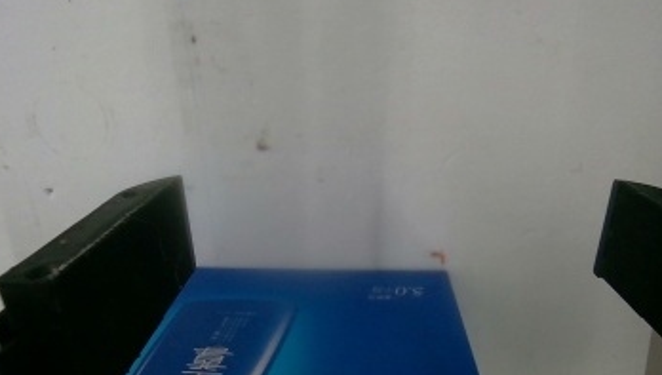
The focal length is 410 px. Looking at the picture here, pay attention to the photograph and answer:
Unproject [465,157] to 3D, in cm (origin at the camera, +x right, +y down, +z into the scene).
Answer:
(8.4, -1.9, 25.3)

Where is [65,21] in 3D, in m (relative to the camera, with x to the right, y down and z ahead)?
(-0.163, -0.102, 0.258)

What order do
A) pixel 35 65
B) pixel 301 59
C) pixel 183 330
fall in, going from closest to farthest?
1. pixel 183 330
2. pixel 301 59
3. pixel 35 65

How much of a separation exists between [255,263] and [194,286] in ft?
0.138

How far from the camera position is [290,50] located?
0.811ft

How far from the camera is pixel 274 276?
0.910 ft

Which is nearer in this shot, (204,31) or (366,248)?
(204,31)

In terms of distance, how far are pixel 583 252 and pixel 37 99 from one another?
1.210ft

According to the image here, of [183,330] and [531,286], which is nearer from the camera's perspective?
[183,330]

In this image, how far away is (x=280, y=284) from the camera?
0.267 meters

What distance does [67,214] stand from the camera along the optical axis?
0.971ft

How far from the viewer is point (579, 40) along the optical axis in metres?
0.227

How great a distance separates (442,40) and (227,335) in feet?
0.659

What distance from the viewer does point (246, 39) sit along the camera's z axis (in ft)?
0.815

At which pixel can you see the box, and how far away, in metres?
(330, 343), 0.207 metres

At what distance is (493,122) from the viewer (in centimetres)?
24.5

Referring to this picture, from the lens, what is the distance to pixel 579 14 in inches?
8.79

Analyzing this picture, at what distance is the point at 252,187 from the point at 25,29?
16.9cm
